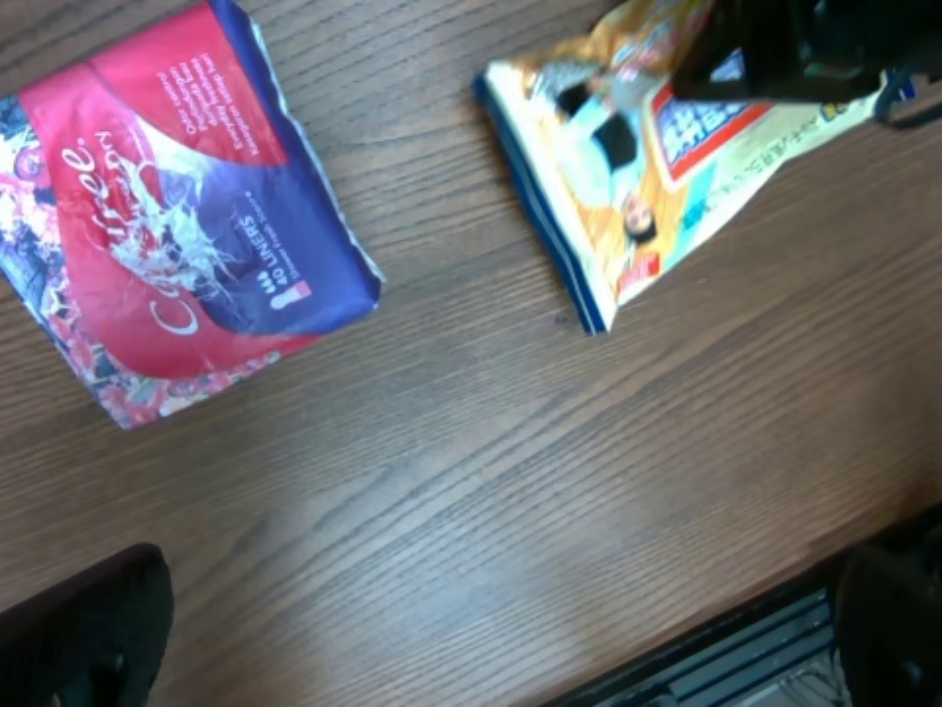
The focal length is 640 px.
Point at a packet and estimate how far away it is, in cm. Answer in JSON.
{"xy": [134, 185], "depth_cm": 23.0}
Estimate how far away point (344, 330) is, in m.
0.323
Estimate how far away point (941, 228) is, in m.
0.403
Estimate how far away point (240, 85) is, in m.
0.233
